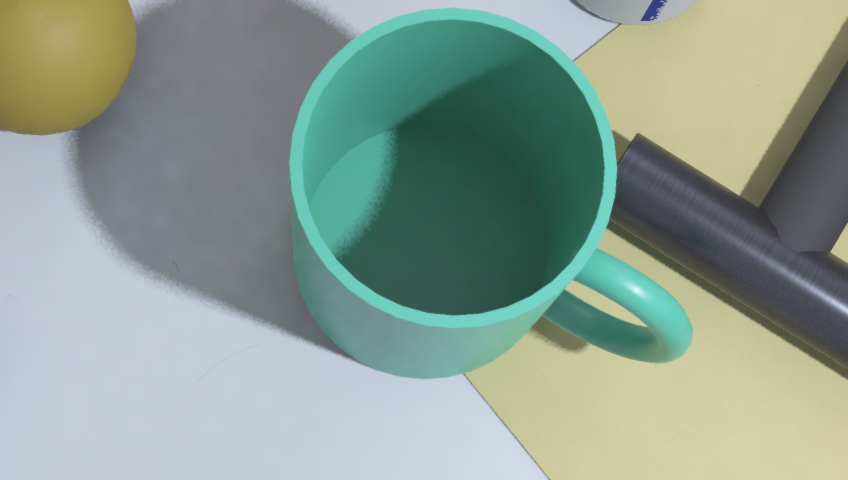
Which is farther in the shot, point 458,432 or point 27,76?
point 458,432

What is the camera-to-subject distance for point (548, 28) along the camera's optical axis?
22.56 inches

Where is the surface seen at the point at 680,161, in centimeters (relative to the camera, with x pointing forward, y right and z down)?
(54.5, 7.6, -2.3)

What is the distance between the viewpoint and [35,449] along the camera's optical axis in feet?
1.770

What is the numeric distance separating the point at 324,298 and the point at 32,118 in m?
0.101

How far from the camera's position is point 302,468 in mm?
543

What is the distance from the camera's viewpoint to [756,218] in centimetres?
53.9

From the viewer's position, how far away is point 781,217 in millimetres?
541

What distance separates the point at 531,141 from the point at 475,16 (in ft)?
0.253

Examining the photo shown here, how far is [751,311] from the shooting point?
0.559 m

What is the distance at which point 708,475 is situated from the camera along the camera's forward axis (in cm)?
54.9

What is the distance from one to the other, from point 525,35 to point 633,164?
9.5 centimetres

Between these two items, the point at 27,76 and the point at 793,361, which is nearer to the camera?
the point at 27,76

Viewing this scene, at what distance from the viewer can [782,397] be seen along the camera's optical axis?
0.555 metres

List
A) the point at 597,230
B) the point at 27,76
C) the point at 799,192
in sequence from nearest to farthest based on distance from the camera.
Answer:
the point at 597,230, the point at 27,76, the point at 799,192

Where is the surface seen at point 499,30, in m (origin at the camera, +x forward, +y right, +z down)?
(0.457, 0.019, -0.052)

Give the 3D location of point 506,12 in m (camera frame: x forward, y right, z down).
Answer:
(0.573, 0.026, -0.071)

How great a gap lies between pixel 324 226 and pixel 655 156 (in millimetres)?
100

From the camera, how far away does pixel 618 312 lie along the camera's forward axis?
1.826ft

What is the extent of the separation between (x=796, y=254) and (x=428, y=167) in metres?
0.112

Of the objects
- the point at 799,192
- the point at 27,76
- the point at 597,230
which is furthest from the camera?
the point at 799,192

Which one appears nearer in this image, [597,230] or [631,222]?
[597,230]
